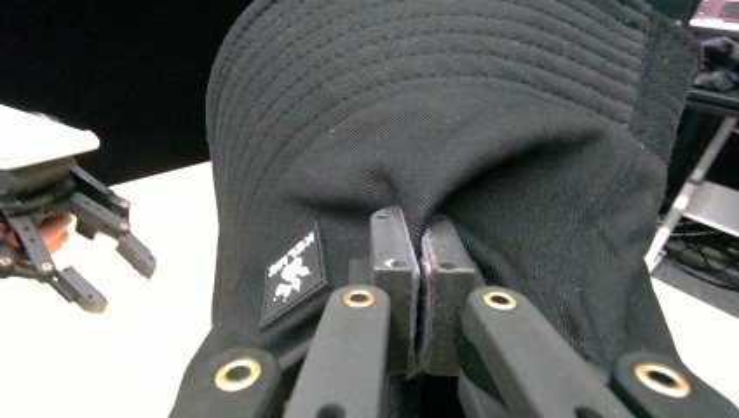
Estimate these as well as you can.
<question>Next: the black bucket hat at (454, 131) or the point at (267, 87), which is closer to the camera?</question>
<answer>black bucket hat at (454, 131)</answer>
<question>From this vantage point, how far off is the point at (720, 253) in inches? Digits only.</question>
<answer>60.1</answer>
<question>how far between the black bucket hat at (454, 131) and the point at (267, 87)
I need it in inches. Digits only.</question>
<answer>3.1</answer>
<question>Depth estimate for the point at (210, 296), please. I need it in inches. Digits only.</question>
<answer>16.0</answer>
